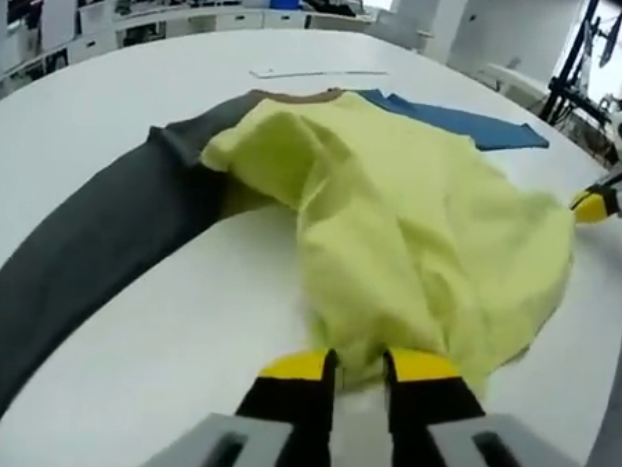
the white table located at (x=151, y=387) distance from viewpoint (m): 0.109
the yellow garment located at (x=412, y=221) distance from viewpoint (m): 0.165
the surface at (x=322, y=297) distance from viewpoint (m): 0.119
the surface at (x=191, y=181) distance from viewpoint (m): 0.204
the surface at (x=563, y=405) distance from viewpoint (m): 0.105
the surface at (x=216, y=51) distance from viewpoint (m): 0.535
